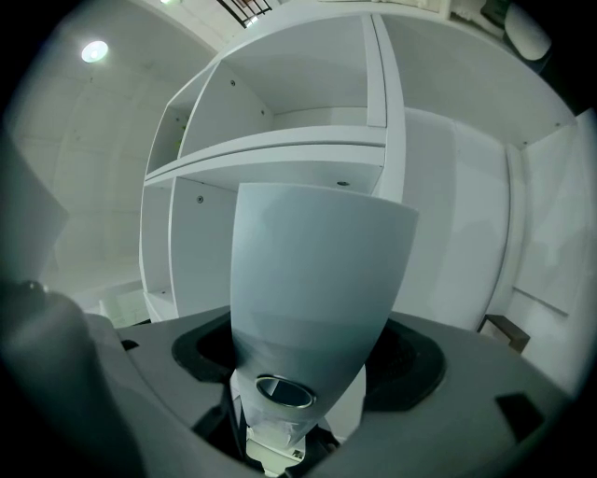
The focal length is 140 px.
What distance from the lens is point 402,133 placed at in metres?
0.074

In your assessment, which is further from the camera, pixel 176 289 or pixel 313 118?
pixel 313 118

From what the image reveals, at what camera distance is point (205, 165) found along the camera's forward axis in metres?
0.154

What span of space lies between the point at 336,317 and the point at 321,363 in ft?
0.096

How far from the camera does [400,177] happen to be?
0.258 ft

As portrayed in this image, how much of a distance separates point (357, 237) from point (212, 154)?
19.9 centimetres

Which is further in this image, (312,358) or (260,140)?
(260,140)

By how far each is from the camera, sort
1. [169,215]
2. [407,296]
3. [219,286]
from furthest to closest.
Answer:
1. [219,286]
2. [407,296]
3. [169,215]

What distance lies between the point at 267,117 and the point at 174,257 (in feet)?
1.464

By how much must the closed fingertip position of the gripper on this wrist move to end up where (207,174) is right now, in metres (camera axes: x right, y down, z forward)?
(-0.129, -0.149, 0.070)

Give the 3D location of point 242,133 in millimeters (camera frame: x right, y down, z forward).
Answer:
(-143, -264, 293)

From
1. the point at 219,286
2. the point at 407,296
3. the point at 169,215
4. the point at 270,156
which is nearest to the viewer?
the point at 270,156

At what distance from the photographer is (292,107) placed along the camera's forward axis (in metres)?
0.330

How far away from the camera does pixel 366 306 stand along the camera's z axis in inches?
1.96

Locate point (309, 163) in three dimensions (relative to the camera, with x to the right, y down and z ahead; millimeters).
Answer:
(8, -64, 111)

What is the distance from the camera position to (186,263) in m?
0.243

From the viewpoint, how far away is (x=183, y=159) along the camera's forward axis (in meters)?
0.180

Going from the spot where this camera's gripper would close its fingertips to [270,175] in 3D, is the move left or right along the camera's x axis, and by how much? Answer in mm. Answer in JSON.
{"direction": "left", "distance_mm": 29}

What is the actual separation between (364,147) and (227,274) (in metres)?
0.397

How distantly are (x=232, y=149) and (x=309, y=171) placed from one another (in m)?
0.091

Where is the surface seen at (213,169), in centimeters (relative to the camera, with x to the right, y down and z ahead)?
(-11.1, -8.9, 15.3)

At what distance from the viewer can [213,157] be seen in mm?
151

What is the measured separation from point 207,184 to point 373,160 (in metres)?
0.303

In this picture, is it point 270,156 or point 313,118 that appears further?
point 313,118

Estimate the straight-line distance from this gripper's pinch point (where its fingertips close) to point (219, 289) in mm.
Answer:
322

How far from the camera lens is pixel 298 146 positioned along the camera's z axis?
0.107m

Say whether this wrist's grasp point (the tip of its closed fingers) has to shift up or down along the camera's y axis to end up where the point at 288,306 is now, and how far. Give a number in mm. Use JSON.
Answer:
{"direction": "up", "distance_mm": 27}
